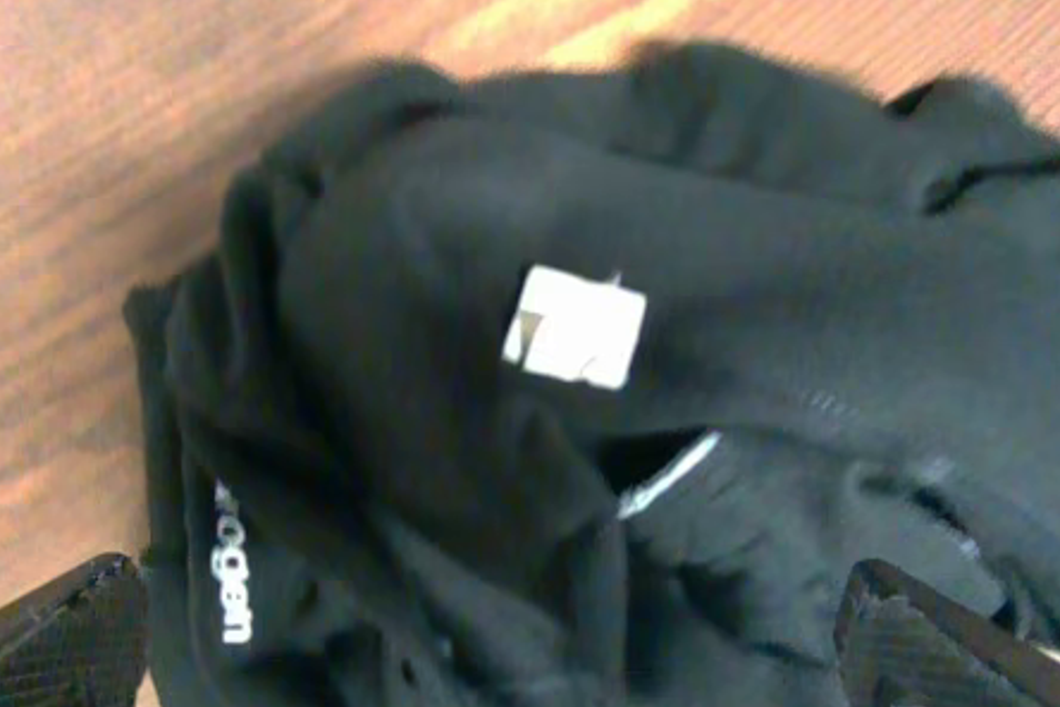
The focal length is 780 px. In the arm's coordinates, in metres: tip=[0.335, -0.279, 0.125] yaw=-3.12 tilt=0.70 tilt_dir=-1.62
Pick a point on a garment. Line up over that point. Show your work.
Garment: at (841, 235)
Spot straight below the gripper: (458, 564)
Offset right in the image ≈ 0.092 m
Offset up in the image ≈ 0.077 m
Image right, in the arm's axes = (cos(yaw), sin(yaw)) = (cos(-3.12), sin(-3.12)) = (-1.000, -0.022)
Image up, in the arm's axes = (-sin(yaw), cos(yaw)) = (0.022, -1.000)
Move = offset right × image right + offset up × image up = 0.092 × (-1.000, -0.022) + 0.077 × (0.022, -1.000) = (-0.090, -0.079) m
New position = tip + move = (0.335, -0.279) + (-0.090, -0.079) = (0.245, -0.358) m
Length of the move = √((-0.090)² + (-0.079)²) = 0.120 m
Lined up before the move (within 0.02 m)? 0.120 ≥ 0.02, so no
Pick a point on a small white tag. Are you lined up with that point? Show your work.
Small white tag: at (576, 326)
Spot straight below the gripper: (458, 564)
Offset right in the image ≈ 0.028 m
Offset up in the image ≈ 0.055 m
Image right, in the arm's axes = (cos(yaw), sin(yaw)) = (cos(-3.12), sin(-3.12)) = (-1.000, -0.022)
Image up, in the arm's axes = (-sin(yaw), cos(yaw)) = (0.022, -1.000)
Move = offset right × image right + offset up × image up = 0.028 × (-1.000, -0.022) + 0.055 × (0.022, -1.000) = (-0.027, -0.056) m
New position = tip + move = (0.335, -0.279) + (-0.027, -0.056) = (0.308, -0.335) m
Length of the move = √((-0.027)² + (-0.056)²) = 0.062 m
Lined up (within 0.02 m)? 0.062 ≥ 0.02, so no
